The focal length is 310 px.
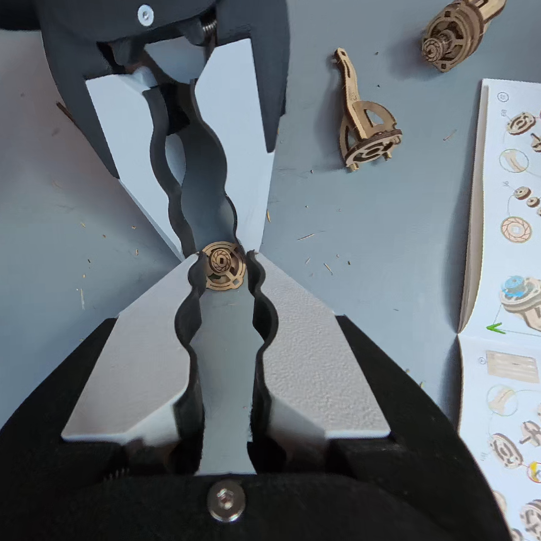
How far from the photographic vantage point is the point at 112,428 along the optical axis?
0.195 ft

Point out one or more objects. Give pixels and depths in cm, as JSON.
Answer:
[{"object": "wooden disc", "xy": [223, 266], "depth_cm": 17.3}]

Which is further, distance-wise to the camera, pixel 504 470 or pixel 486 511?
pixel 504 470

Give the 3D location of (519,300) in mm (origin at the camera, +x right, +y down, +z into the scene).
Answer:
(124, 16, 177)

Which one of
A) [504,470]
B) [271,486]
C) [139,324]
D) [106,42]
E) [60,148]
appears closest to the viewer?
[271,486]

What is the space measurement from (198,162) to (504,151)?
0.176 meters

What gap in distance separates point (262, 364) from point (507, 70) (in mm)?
241

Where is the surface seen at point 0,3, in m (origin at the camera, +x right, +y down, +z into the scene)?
(-0.179, -0.176, 0.191)

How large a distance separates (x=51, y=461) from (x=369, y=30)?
0.874ft

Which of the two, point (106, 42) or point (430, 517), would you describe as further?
point (106, 42)

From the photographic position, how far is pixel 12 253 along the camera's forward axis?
0.591 ft

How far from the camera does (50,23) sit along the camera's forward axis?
113 millimetres

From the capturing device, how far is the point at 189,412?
0.228 ft

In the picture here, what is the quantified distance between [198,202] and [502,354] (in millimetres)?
188

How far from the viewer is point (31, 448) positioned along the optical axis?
5.4 cm

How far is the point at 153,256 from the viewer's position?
0.185 m

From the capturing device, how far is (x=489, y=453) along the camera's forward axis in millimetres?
169

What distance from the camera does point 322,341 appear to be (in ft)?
0.290
